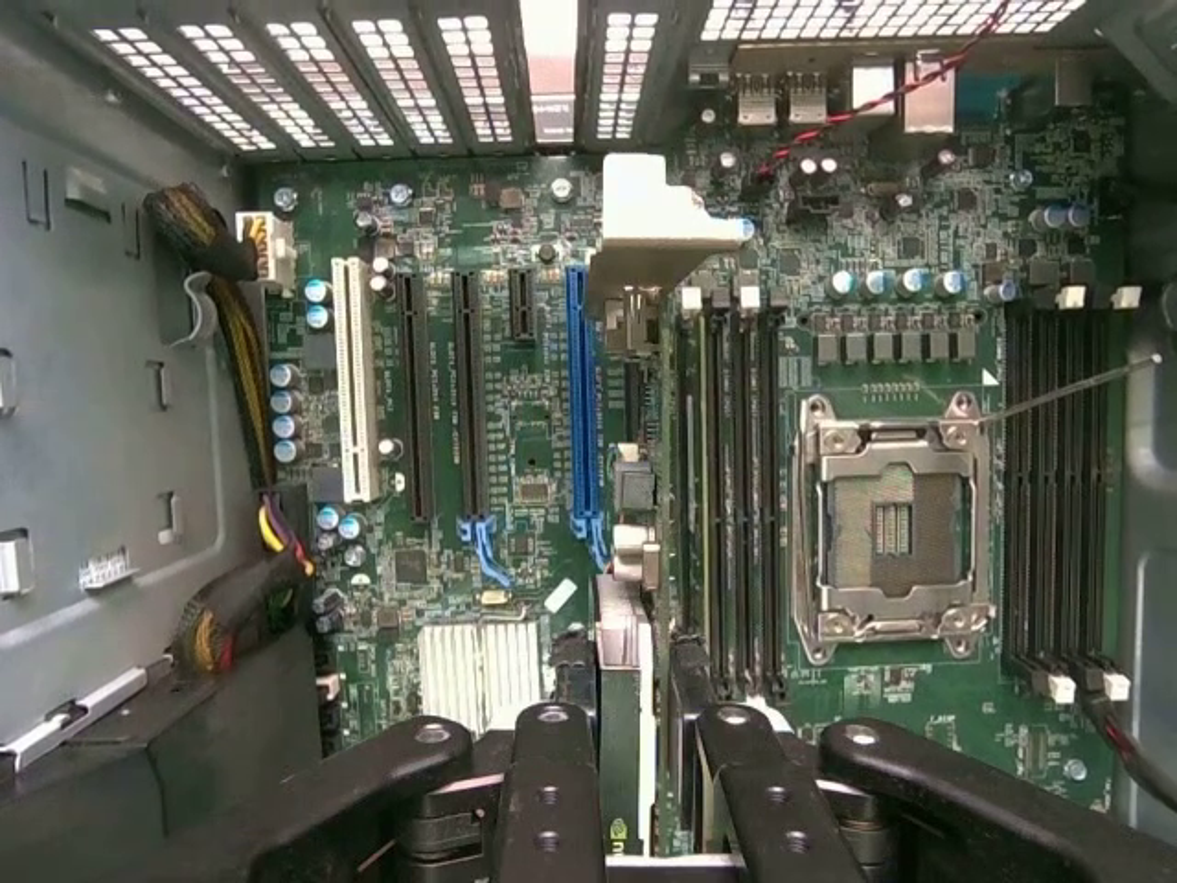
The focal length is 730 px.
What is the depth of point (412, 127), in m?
0.23
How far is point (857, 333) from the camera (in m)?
0.27
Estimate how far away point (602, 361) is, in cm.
26.7
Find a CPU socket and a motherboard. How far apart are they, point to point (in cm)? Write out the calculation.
CPU socket: at (889, 492), depth ≈ 27.1 cm
Motherboard: at (876, 550), depth ≈ 27.3 cm
Difference in the image plane ≈ 2.3 cm
Depth difference = 27.3 - 27.1 = 0.2 cm
Total distance = √(difference in the image plane² + depth difference²) = √(2.3² + 0.2²) = 2.3 cm
